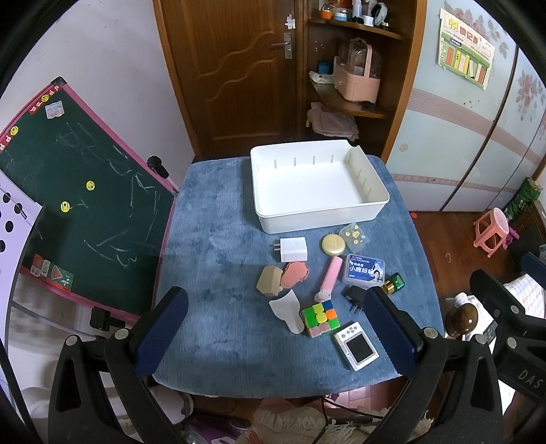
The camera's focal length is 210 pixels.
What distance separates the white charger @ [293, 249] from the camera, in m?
About 0.425 meters.

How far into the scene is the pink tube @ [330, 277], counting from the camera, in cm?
About 40.6 centimeters.

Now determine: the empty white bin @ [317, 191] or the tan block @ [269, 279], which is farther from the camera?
The empty white bin.

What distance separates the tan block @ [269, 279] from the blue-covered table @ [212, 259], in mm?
About 147 millimeters.

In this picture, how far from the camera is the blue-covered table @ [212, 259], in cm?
About 46.2 centimeters.

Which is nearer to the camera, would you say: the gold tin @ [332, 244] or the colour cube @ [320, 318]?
The colour cube.

